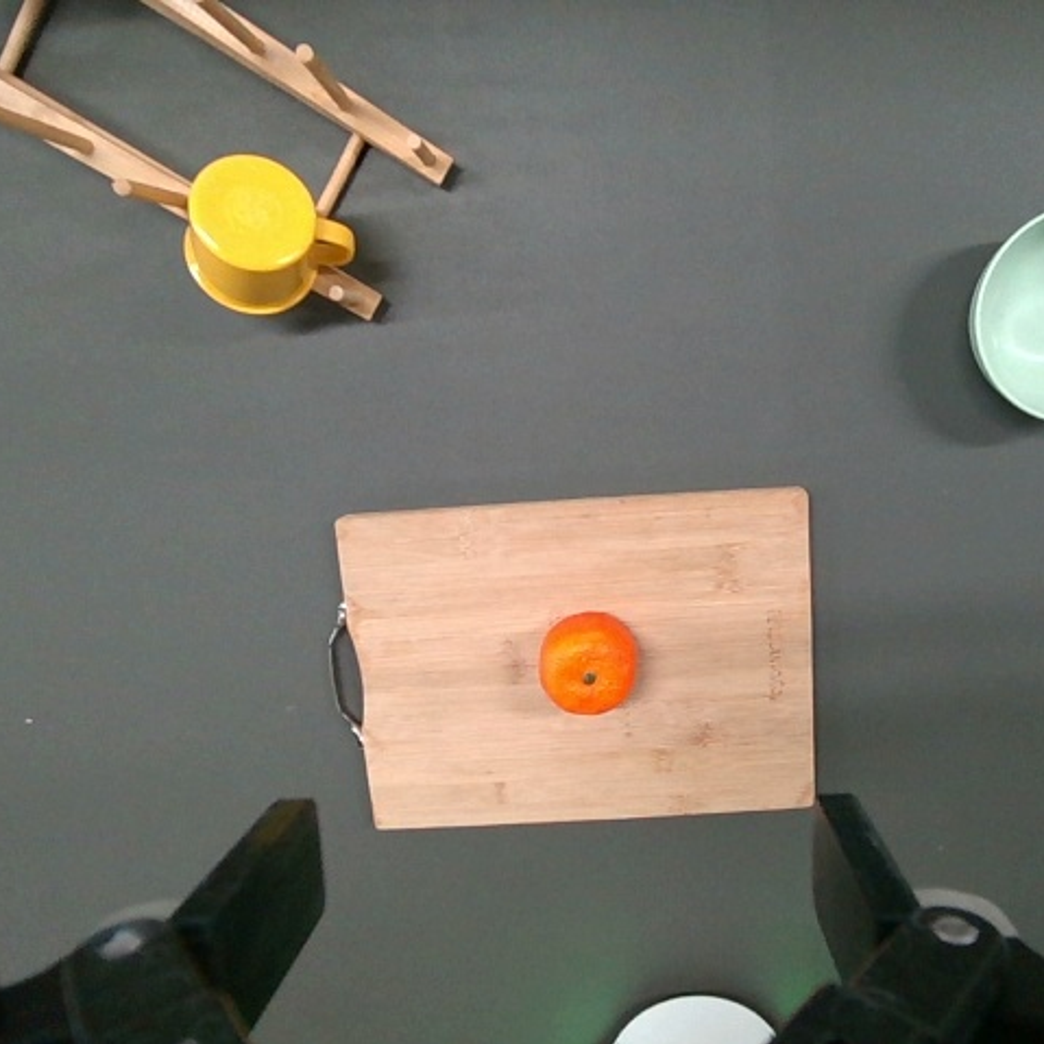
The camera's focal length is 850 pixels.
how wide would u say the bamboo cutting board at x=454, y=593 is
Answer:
roughly 32.5 cm
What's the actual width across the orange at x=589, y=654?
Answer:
roughly 6.5 cm
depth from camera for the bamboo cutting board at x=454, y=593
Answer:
roughly 60.2 cm
